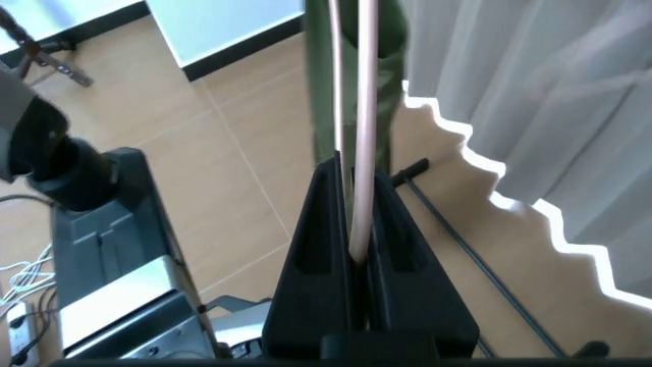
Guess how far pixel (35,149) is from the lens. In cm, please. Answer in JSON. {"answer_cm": 35.0}
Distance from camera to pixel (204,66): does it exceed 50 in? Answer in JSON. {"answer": true}
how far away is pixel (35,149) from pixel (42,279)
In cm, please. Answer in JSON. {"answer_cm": 116.9}
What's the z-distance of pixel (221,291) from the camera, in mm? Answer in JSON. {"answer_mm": 1098}
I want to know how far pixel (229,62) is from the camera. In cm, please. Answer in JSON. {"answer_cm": 171.9}
